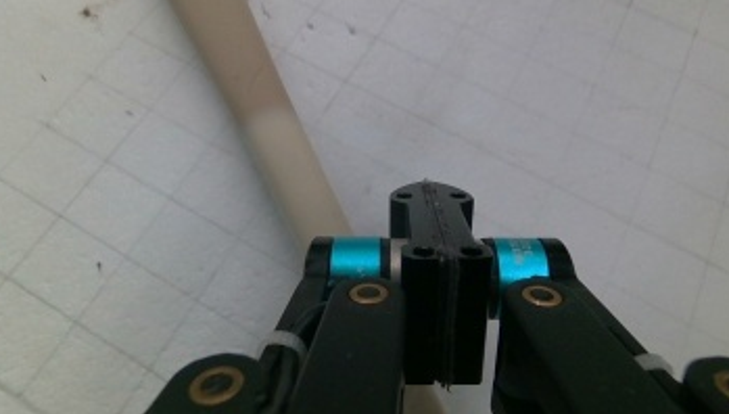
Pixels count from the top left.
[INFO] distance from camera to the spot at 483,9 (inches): 6.1
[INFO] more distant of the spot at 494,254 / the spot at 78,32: spot at 78,32
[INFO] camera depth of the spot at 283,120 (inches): 5.4
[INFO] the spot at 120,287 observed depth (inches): 4.8
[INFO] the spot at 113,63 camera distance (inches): 5.8
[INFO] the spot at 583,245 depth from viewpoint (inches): 5.0
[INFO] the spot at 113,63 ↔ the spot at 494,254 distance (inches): 5.3
